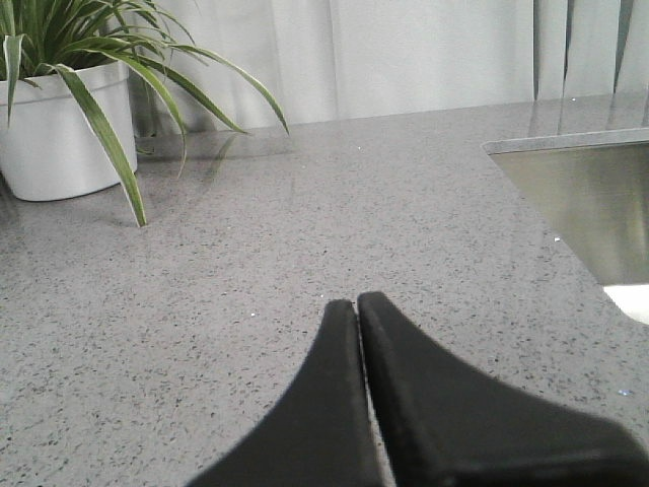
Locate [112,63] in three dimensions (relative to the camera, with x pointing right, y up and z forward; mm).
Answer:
(-208, 163, 526)

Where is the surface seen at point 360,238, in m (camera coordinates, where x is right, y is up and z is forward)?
(0.039, -0.015, 0.400)

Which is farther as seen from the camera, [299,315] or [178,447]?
[299,315]

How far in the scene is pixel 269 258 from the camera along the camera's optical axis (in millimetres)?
381

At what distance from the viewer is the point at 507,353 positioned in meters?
0.27

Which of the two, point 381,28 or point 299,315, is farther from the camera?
point 381,28

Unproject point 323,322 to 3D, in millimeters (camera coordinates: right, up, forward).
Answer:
(2, -21, 101)

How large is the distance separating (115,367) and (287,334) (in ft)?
0.32

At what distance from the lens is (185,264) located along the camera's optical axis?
0.38 m

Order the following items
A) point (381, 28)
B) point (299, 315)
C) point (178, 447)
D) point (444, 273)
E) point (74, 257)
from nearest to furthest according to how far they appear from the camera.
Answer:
point (178, 447) < point (299, 315) < point (444, 273) < point (74, 257) < point (381, 28)

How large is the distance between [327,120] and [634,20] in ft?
1.43

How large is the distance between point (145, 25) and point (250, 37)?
0.471 ft

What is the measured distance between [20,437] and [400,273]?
238 millimetres

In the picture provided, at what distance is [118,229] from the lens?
453 mm

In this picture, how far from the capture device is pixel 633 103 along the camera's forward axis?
0.72 meters

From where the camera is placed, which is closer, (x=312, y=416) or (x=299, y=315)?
(x=312, y=416)

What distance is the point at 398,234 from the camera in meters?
0.40

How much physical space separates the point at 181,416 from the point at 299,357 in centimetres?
6.8

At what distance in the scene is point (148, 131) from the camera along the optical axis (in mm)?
782

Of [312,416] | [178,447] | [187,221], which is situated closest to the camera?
[312,416]

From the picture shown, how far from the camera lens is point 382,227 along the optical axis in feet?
1.37

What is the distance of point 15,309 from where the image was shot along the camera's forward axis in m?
0.34

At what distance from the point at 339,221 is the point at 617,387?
24.0cm
